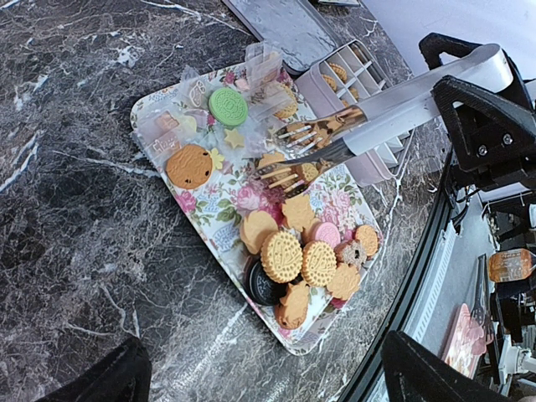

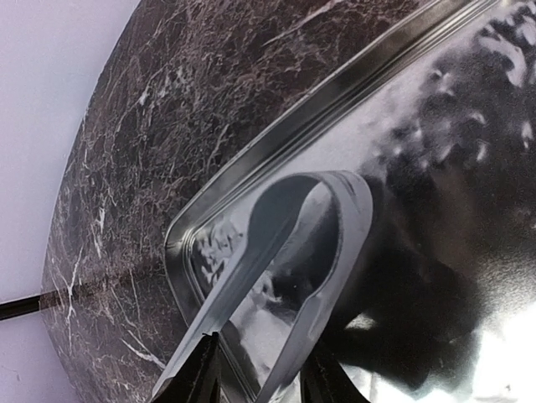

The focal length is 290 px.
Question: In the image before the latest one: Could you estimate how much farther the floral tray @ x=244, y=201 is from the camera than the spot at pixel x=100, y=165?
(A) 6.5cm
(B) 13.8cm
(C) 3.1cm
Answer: (A)

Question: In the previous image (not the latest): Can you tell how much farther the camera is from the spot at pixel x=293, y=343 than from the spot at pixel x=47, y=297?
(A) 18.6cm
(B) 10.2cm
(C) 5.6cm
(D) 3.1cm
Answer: (B)

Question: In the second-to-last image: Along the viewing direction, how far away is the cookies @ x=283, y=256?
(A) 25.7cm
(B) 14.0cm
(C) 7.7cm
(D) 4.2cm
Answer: (A)

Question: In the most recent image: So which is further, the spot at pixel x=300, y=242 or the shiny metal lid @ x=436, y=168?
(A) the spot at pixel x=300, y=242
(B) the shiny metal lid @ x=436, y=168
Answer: (A)

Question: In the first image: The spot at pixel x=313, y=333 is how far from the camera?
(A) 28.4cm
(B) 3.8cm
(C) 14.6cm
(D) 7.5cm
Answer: (A)

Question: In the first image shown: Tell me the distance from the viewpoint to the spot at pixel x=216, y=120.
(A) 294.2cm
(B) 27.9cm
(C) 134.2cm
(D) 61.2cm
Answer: (B)

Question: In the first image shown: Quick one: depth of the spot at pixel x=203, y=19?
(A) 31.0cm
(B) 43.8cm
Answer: (A)

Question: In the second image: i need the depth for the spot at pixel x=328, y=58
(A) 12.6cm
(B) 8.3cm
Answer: (B)

